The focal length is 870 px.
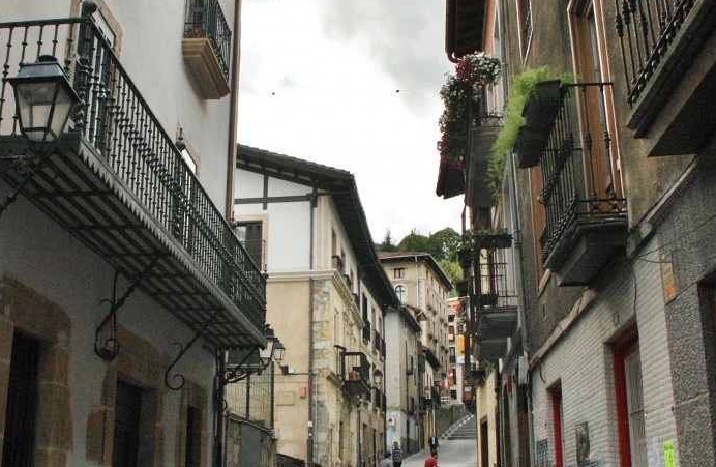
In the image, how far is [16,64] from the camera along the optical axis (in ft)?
22.0

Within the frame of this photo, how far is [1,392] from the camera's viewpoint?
21.0 ft

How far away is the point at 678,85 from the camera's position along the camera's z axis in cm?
438

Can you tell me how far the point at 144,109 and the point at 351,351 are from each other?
66.8 feet

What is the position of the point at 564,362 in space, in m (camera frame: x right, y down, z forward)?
(2.18, 1.37, 9.36)

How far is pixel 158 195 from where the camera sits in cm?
835

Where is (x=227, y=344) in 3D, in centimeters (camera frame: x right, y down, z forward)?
(-192, 162, 1260)

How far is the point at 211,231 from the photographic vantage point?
34.3 feet

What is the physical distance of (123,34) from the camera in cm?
922

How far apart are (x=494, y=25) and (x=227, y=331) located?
26.2 ft

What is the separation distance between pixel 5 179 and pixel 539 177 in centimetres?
664

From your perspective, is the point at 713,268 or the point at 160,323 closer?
the point at 713,268

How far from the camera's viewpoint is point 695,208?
499 centimetres

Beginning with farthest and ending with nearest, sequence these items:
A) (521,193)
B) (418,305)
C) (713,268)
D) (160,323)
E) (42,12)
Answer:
(418,305) > (521,193) > (160,323) > (42,12) > (713,268)

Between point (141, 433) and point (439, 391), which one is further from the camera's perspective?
point (439, 391)

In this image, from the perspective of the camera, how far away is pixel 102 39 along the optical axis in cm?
665

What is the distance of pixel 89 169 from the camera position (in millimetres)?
6097

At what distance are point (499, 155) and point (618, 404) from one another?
3120 millimetres

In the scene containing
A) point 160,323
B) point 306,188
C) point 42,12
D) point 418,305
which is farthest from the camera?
point 418,305

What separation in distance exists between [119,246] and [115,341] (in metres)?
1.04

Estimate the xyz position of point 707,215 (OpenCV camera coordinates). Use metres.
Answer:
(1.88, -0.09, 4.83)

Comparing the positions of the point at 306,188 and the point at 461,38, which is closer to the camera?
the point at 461,38

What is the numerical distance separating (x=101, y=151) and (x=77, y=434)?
2.77 m
